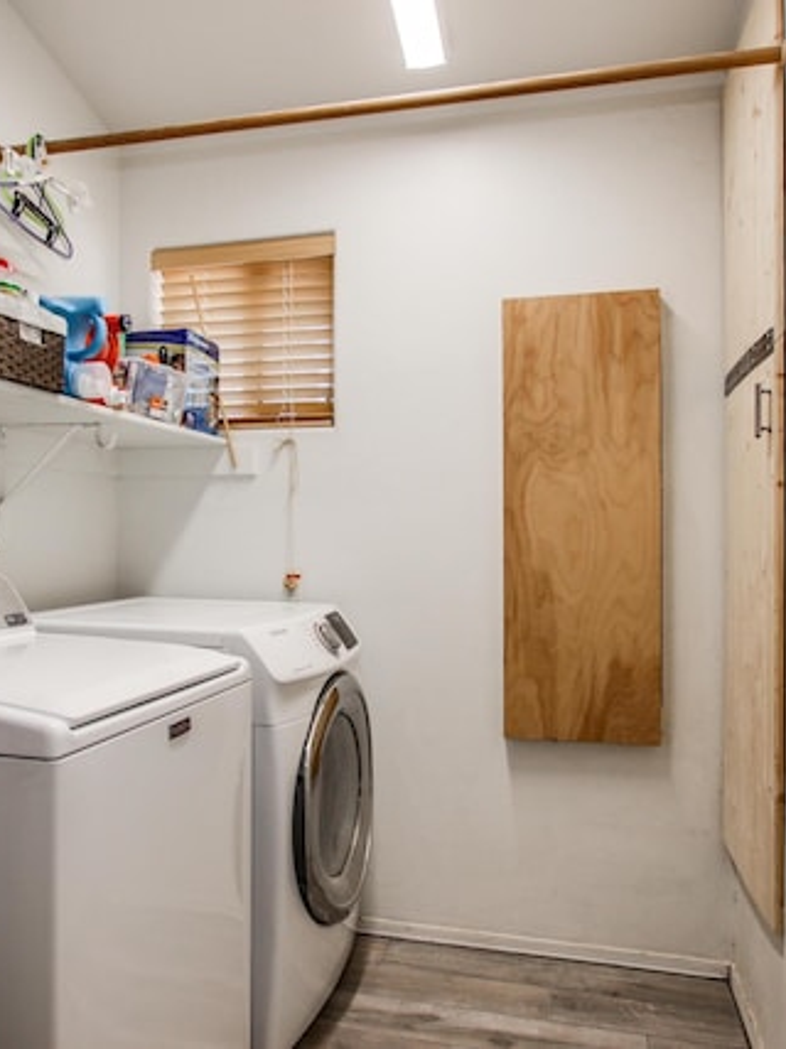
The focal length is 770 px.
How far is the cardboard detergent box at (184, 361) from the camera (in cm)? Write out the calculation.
Opposite edges: (188, 328), (188, 428)
Actual size ≈ 30.4 cm
Apparent size = 428 - 328 = 100 px
Distance from the camera = focal length * actual size / apparent size = 770 * 30.4 / 100 = 234.1 cm
